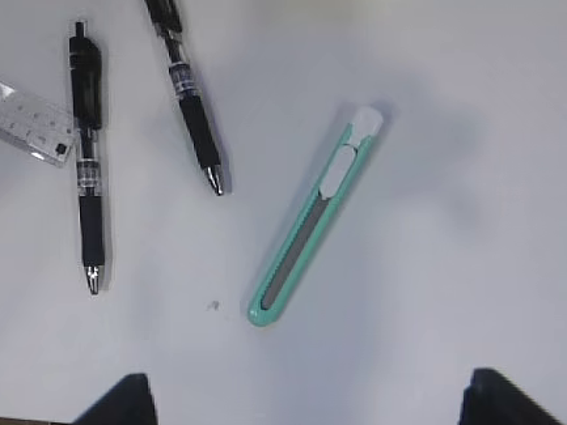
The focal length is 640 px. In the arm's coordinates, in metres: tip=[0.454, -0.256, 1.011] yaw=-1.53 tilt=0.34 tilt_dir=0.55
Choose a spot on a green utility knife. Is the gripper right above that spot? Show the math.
Green utility knife: at (271, 298)
Spot straight below the gripper: (369, 250)
Offset right in the picture ≈ -0.050 m
Offset up in the picture ≈ -0.026 m
Picture right, in the arm's axes = (cos(yaw), sin(yaw)) = (cos(-1.53), sin(-1.53)) = (0.041, -0.999)
Picture up, in the arm's axes = (-sin(yaw), cos(yaw)) = (0.999, 0.041)
Move = offset right · picture right + offset up · picture up = -0.050 · (0.041, -0.999) + (-0.026) · (0.999, 0.041) = (-0.028, 0.049) m
New position = tip + move = (0.454, -0.256) + (-0.028, 0.049) = (0.426, -0.207) m
Distance to move = √((-0.028)² + 0.049²) = 0.056 m
Lined up (within 0.02 m)? 0.056 ≥ 0.02, so no
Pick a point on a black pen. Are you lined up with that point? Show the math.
Black pen: at (193, 109)
Spot straight below the gripper: (369, 250)
Offset right in the picture ≈ -0.093 m
Offset up in the picture ≈ 0.074 m
Picture right, in the arm's axes = (cos(yaw), sin(yaw)) = (cos(-1.53), sin(-1.53)) = (0.041, -0.999)
Picture up, in the arm's axes = (-sin(yaw), cos(yaw)) = (0.999, 0.041)
Move = offset right · picture right + offset up · picture up = -0.093 · (0.041, -0.999) + 0.074 · (0.999, 0.041) = (0.070, 0.096) m
New position = tip + move = (0.454, -0.256) + (0.070, 0.096) = (0.524, -0.160) m
Distance to move = √(0.070² + 0.096²) = 0.119 m
Lined up (within 0.02 m)? 0.119 ≥ 0.02, so no
